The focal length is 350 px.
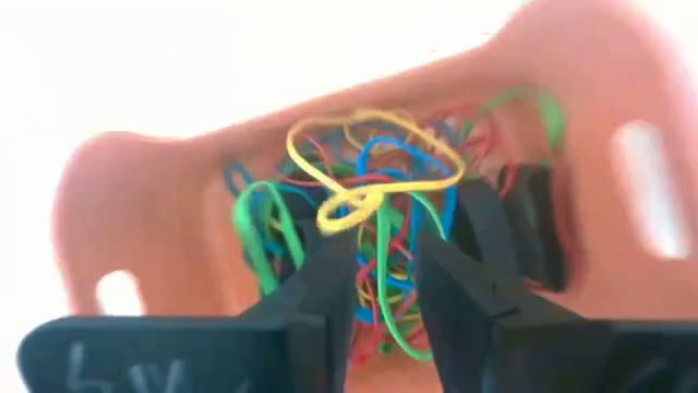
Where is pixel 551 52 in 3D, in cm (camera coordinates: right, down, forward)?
(7.8, -5.5, 13.4)

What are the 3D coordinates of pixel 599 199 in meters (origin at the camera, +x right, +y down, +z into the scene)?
(0.103, 0.001, 0.144)

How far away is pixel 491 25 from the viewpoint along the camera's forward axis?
18.6 cm

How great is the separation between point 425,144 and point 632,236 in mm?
89

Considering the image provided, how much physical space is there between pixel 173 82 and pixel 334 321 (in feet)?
0.597

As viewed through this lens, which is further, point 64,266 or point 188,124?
point 188,124

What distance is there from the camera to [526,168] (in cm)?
16.1

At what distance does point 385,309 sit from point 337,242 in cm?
8.1

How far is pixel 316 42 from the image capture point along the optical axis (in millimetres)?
193

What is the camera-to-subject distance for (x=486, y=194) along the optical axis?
0.159 m

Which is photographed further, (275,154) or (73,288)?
(275,154)

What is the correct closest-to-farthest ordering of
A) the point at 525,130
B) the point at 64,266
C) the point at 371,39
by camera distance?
the point at 64,266 < the point at 525,130 < the point at 371,39

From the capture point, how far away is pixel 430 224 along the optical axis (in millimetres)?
162

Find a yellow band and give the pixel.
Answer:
[351,205]

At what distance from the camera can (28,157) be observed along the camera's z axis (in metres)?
0.203

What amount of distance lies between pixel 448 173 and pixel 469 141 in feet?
0.067

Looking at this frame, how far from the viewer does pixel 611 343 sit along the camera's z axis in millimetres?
36

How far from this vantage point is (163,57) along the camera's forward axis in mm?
198
